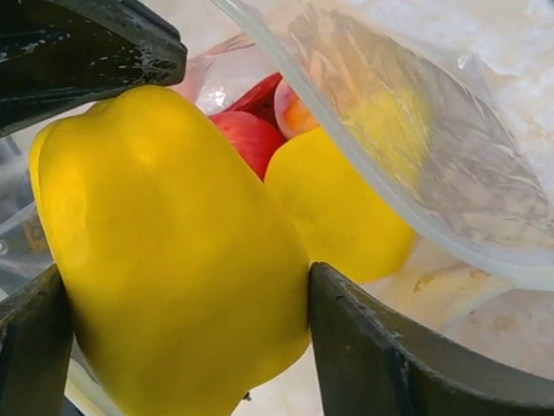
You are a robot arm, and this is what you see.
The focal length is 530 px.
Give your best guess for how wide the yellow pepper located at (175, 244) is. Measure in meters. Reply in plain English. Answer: The real-world width of the yellow pepper located at (175, 244) is close to 0.06 meters.
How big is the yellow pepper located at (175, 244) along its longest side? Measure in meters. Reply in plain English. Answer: The maximum extent of the yellow pepper located at (175, 244) is roughly 0.09 meters.
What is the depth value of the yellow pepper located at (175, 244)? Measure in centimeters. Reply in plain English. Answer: Seen from the camera, the yellow pepper located at (175, 244) lies at a depth of 13 centimeters.
